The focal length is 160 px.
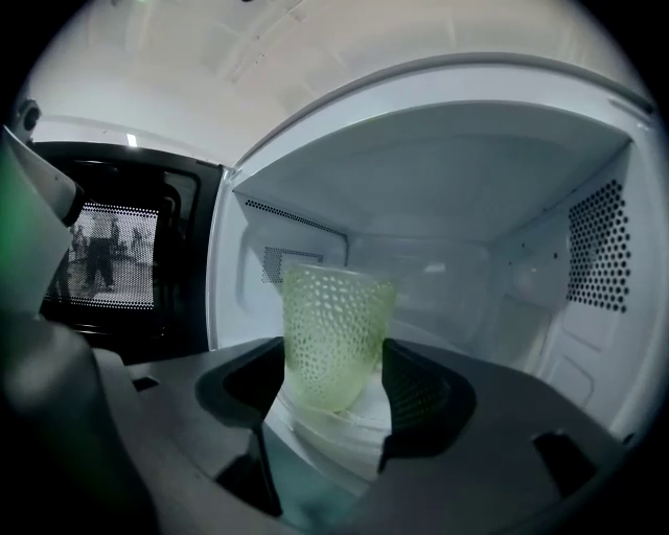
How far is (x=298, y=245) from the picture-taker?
0.855 feet

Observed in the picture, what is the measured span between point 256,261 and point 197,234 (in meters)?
0.08

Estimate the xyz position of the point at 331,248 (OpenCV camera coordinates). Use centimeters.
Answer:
(-0.5, -3.5, 34.4)

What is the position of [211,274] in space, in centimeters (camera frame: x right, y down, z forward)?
(-13.7, 1.2, 15.0)

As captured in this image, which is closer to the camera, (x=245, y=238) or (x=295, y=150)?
(x=295, y=150)

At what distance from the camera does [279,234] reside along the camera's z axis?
0.723 ft

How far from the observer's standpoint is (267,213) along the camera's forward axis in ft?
0.63

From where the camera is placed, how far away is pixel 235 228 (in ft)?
0.53

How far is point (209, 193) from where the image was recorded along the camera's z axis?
5.39 inches

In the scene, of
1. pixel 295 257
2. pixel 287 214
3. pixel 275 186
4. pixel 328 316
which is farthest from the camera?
pixel 295 257

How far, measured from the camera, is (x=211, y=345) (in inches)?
6.23

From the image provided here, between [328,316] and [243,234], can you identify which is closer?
[328,316]

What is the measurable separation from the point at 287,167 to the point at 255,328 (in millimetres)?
213

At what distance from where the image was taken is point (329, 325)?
0.237ft

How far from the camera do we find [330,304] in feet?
0.23

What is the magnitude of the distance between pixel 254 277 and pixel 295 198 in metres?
0.12

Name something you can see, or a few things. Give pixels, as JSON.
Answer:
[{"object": "pale green dotted cup", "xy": [337, 335]}]
